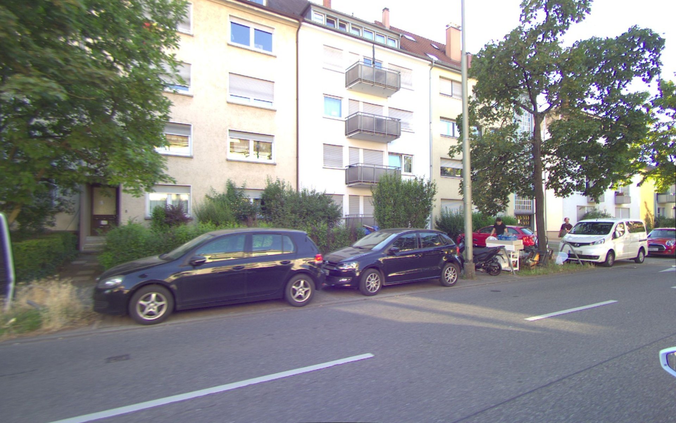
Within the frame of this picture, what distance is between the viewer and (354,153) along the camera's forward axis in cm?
2083

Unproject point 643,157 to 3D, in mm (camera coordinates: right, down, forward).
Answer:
(18316, -3306, 20965)

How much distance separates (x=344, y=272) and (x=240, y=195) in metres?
10.2

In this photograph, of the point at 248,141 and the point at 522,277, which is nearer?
the point at 522,277

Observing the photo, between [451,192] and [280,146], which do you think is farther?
[451,192]

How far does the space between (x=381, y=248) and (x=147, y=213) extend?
1189 cm

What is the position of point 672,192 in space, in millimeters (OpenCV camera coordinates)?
(45259, -2767, 47314)

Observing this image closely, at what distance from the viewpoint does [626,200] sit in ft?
131

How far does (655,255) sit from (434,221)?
11.3 meters

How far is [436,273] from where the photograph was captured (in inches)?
351

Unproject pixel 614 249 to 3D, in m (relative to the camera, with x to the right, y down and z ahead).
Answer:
(10.84, 1.34, 13.74)

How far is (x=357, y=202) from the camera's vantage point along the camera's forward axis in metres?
20.8

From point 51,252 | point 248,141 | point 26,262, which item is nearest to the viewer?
point 26,262

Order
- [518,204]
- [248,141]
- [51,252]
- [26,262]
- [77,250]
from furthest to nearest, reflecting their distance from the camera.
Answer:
[518,204], [248,141], [77,250], [51,252], [26,262]

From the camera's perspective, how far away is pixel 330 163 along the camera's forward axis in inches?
787

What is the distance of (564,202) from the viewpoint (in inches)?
1311

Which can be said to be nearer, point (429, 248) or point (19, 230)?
point (429, 248)

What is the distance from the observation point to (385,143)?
2191 cm

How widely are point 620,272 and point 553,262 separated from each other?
6.18ft

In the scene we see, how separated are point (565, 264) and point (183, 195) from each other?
1612 cm

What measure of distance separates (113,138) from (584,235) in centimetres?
1598

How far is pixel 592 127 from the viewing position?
33.1 feet

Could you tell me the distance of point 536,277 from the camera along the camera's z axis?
33.6 ft
